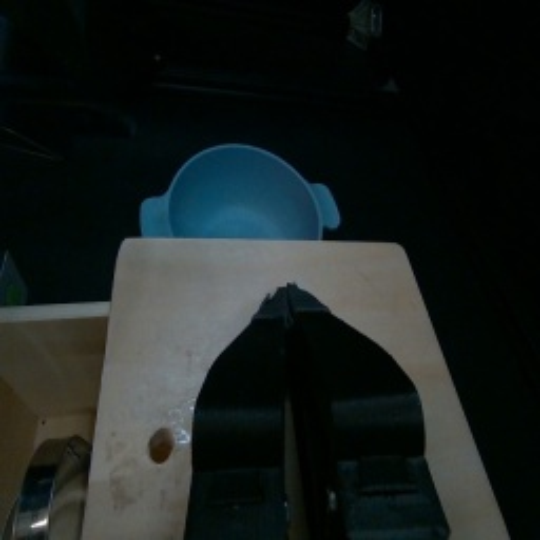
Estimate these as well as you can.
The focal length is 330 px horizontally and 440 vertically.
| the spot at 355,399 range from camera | 7.3 cm |
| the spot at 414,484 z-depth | 6.8 cm |
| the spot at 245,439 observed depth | 7.0 cm |
